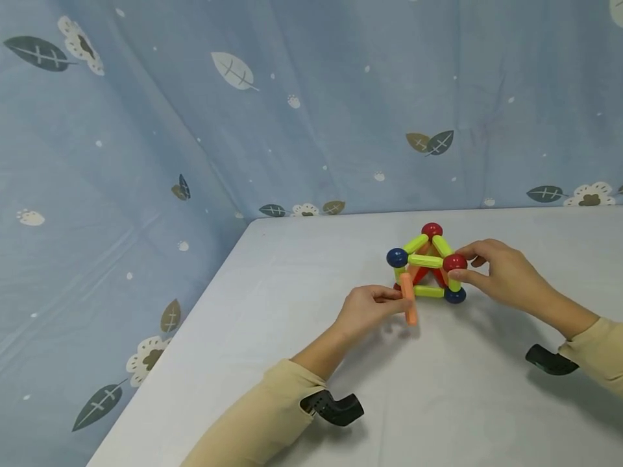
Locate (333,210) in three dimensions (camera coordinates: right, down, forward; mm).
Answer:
(55, -62, 741)

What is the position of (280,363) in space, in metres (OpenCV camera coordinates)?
(-0.035, 0.169, 0.359)

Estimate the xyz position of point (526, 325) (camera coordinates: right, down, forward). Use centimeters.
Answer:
(31.8, 15.2, 40.6)

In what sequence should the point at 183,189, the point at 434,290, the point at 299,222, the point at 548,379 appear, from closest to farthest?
the point at 548,379, the point at 434,290, the point at 183,189, the point at 299,222

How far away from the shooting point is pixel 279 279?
1.981 ft

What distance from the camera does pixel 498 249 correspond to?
0.353 metres

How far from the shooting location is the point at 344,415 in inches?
13.26

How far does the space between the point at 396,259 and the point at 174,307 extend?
1.434 ft

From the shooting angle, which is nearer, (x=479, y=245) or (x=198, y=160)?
(x=479, y=245)

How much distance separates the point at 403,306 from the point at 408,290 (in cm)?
3.1

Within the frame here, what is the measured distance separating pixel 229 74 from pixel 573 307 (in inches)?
25.99

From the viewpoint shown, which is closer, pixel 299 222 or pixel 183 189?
pixel 183 189

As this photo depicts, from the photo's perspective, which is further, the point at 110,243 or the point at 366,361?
the point at 110,243

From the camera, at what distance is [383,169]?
0.623 m

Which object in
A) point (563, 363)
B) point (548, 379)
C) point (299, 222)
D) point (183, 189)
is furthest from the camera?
point (299, 222)

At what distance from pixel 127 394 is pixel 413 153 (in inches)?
26.45

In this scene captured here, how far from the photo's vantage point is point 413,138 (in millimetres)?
549

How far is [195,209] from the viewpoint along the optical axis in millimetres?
704

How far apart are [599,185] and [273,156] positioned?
2.228 ft

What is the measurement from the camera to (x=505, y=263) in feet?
1.091

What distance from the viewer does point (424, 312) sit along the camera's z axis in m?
0.471

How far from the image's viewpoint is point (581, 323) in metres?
0.272

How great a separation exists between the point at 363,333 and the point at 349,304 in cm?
4.6
